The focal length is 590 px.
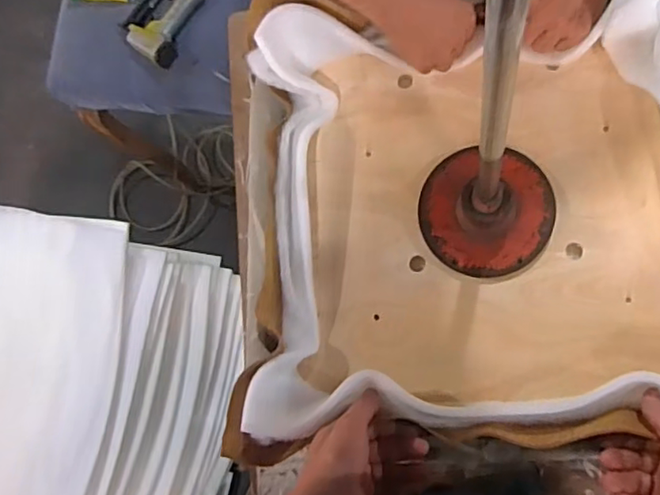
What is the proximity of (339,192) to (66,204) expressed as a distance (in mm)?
1628

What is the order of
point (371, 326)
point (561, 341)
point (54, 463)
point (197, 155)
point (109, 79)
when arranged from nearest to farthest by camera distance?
point (561, 341) < point (371, 326) < point (54, 463) < point (109, 79) < point (197, 155)

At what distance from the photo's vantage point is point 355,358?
648mm

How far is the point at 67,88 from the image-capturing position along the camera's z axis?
52.58 inches

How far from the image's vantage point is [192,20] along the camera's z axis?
1.243m

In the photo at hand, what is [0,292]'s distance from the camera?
1.181 m

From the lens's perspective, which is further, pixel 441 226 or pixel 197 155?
pixel 197 155

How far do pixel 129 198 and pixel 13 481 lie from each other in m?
1.168

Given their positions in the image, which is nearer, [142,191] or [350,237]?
[350,237]

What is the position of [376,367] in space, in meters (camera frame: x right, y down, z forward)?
(0.052, 0.132, 0.640)

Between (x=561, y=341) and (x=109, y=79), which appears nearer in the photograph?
(x=561, y=341)

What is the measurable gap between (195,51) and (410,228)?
0.787 metres

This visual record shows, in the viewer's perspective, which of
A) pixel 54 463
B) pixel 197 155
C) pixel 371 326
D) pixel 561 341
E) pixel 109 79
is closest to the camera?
pixel 561 341

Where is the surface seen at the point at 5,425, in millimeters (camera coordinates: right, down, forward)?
(-585, 326, 1122)

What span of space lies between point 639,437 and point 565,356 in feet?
0.337

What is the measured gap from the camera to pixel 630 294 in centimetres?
59.2

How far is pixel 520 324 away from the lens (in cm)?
60.8

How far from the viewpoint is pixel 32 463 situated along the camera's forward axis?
1.062 metres

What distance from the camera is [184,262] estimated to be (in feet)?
4.341

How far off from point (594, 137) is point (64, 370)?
97.9 cm

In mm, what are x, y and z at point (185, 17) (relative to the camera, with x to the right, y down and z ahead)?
(-288, -467, 1243)

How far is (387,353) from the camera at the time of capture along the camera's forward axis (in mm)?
642

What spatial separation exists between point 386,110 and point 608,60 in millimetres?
255
